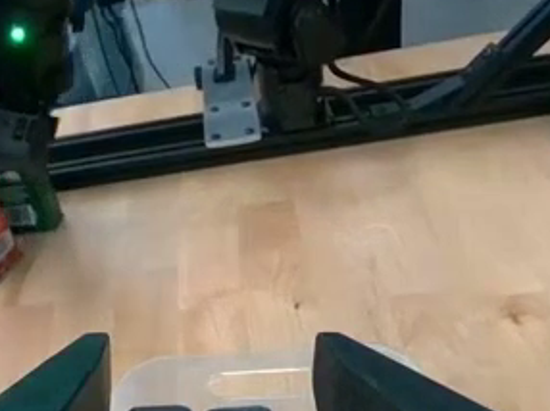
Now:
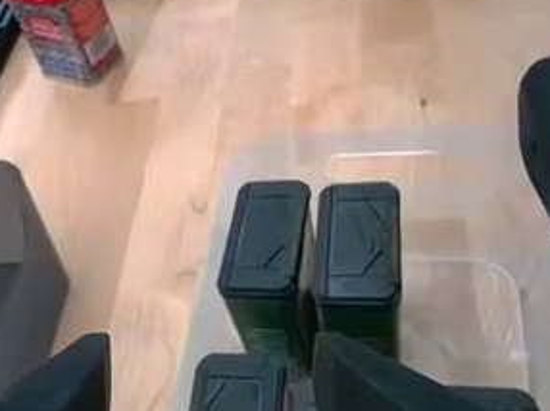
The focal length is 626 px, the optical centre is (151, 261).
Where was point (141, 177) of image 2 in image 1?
hidden
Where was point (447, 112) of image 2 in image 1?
[316, 314]
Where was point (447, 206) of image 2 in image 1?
hidden
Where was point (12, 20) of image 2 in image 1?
out of view
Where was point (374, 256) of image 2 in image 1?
out of view
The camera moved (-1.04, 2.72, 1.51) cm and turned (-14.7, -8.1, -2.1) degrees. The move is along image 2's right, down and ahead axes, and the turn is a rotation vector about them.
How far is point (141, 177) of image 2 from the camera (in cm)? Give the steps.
Same point in image 1: hidden, so can't triangulate
Estimated depth ~ 41.8 cm
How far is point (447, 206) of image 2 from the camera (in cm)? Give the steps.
Same point in image 1: hidden, so can't triangulate
Estimated depth ~ 33.5 cm
